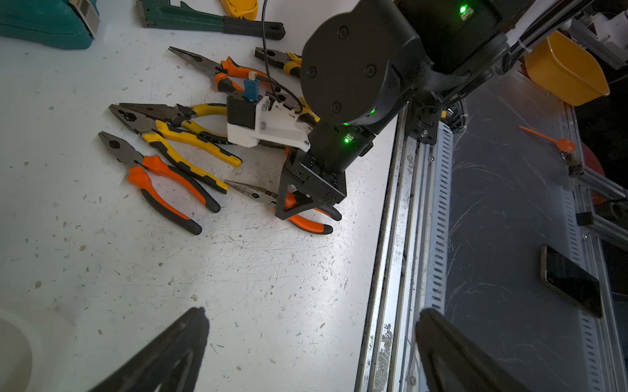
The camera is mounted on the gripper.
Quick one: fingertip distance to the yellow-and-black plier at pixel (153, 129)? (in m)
0.309 meters
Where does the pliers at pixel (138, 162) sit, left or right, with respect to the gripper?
Left
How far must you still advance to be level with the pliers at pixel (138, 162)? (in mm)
195 millimeters
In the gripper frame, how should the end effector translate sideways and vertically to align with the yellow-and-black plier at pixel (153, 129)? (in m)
Left by 0.206 meters, up by 0.030 meters
